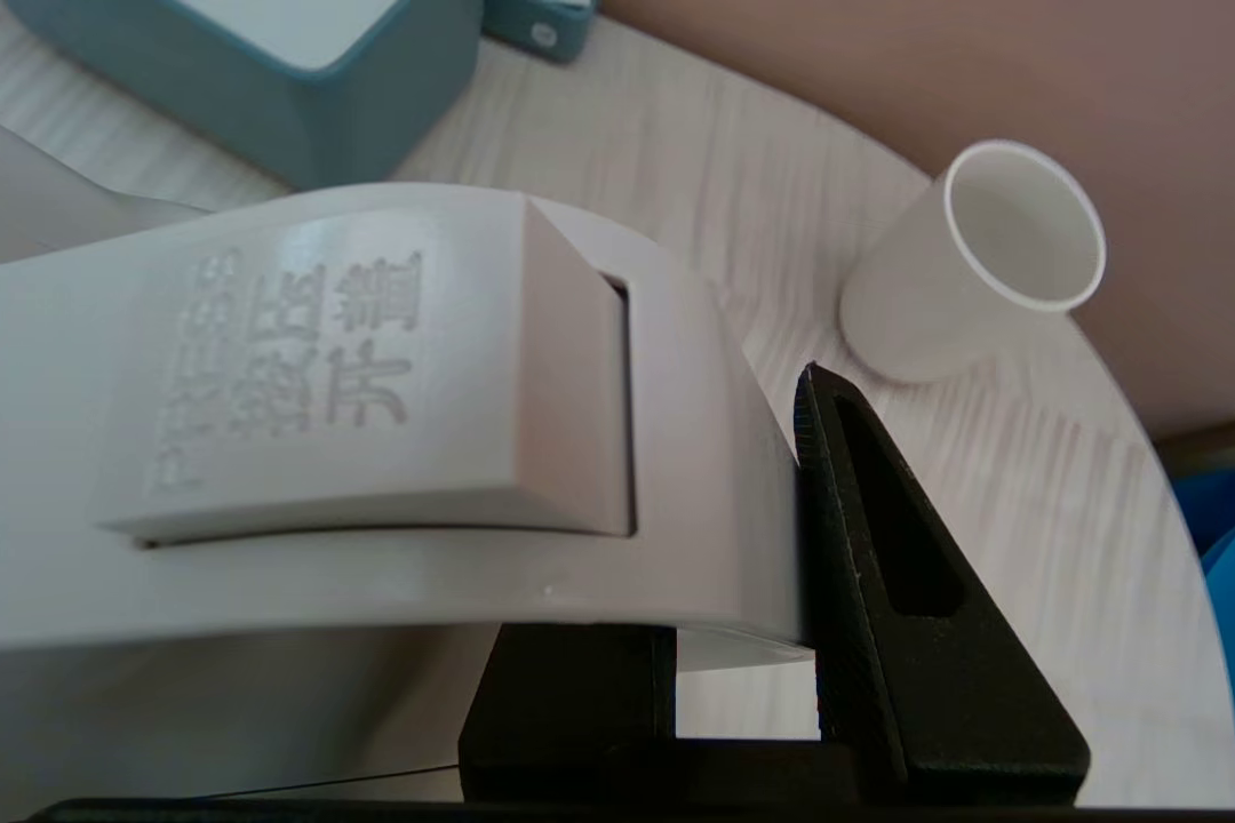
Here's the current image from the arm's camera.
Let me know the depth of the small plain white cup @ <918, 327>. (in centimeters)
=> 32.1 cm.
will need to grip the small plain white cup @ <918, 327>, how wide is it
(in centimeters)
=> 6.9 cm.
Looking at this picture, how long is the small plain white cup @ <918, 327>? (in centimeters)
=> 11.4 cm.
